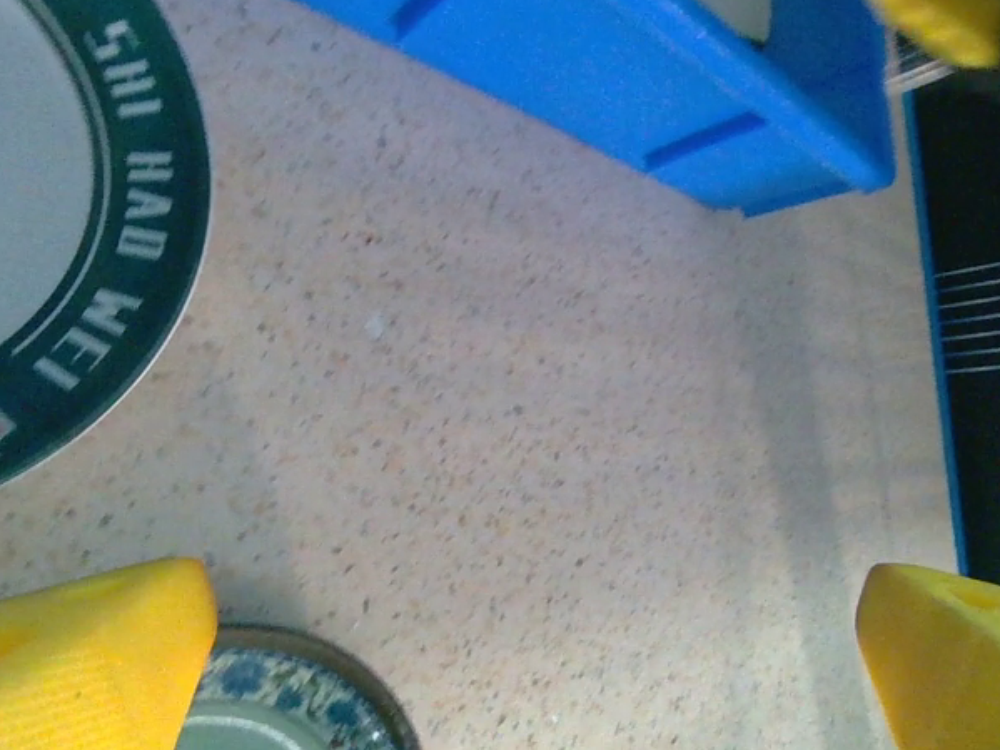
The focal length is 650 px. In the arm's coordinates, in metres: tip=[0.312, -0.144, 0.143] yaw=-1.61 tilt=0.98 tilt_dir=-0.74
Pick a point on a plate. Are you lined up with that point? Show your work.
Plate: pixel (99, 154)
Going straight down, the gripper lands at: (218, 545)
Gap right in the picture: about -0.044 m
Gap up in the picture: about 0.104 m
Picture right, in the arm's axes = (cos(yaw), sin(yaw)) = (cos(-1.61), sin(-1.61)) = (-0.039, -0.999)
Picture up, in the arm's axes = (-sin(yaw), cos(yaw)) = (0.999, -0.039)
Move = gap right * picture right + gap up * picture up = -0.044 * (-0.039, -0.999) + 0.104 * (0.999, -0.039) = (0.106, 0.040) m
New position = tip + move = (0.312, -0.144) + (0.106, 0.040) = (0.418, -0.104) m
Length of the move = sqrt(0.106^2 + 0.040^2) = 0.113 m
Lined up (within 0.02 m)? 0.113 >= 0.02, so no
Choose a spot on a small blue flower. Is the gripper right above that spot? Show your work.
Small blue flower: pixel (244, 677)
Going straight down, the gripper lands at: (218, 545)
Gap right in the picture: about 0.008 m
Gap up in the picture: about -0.035 m
Picture right, in the arm's axes = (cos(yaw), sin(yaw)) = (cos(-1.61), sin(-1.61)) = (-0.039, -0.999)
Picture up, in the arm's axes = (-sin(yaw), cos(yaw)) = (0.999, -0.039)
Move = gap right * picture right + gap up * picture up = 0.008 * (-0.039, -0.999) + (-0.035) * (0.999, -0.039) = (-0.035, -0.007) m
New position = tip + move = (0.312, -0.144) + (-0.035, -0.007) = (0.277, -0.151) m
Length of the move = sqrt((-0.035)^2 + (-0.007)^2) = 0.036 m
Lined up (within 0.02 m)? 0.036 >= 0.02, so no
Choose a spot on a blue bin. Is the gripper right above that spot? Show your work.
Blue bin: pixel (596, 45)
Going straight down, the gripper lands at: (218, 545)
Gap right in the picture: about 0.093 m
Gap up in the picture: about 0.178 m
Picture right, in the arm's axes = (cos(yaw), sin(yaw)) = (cos(-1.61), sin(-1.61)) = (-0.039, -0.999)
Picture up, in the arm's axes = (-sin(yaw), cos(yaw)) = (0.999, -0.039)
Move = gap right * picture right + gap up * picture up = 0.093 * (-0.039, -0.999) + 0.178 * (0.999, -0.039) = (0.174, -0.100) m
New position = tip + move = (0.312, -0.144) + (0.174, -0.100) = (0.486, -0.244) m
Length of the move = sqrt(0.174^2 + (-0.100)^2) = 0.201 m
Lined up (within 0.02 m)? 0.201 >= 0.02, so no
